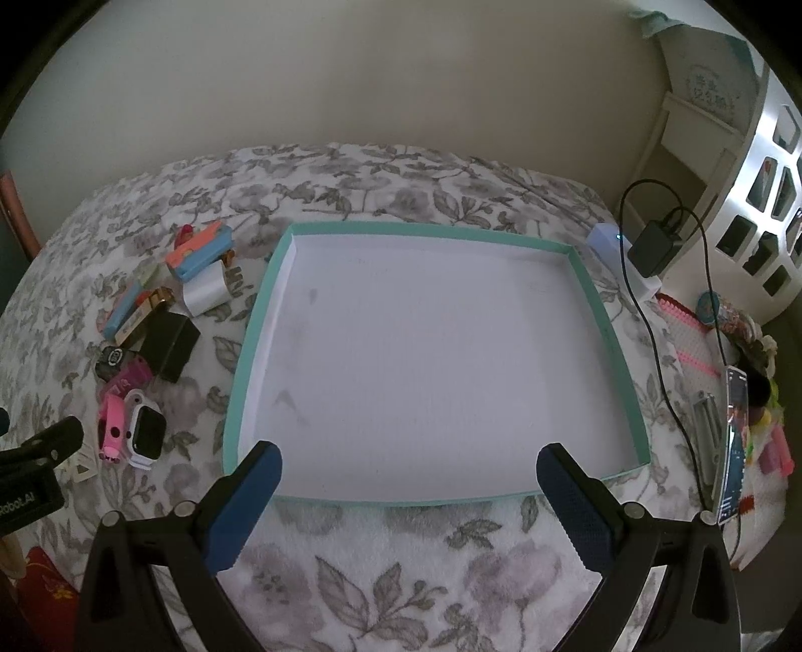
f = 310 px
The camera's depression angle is 54 deg.
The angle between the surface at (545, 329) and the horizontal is 1 deg.
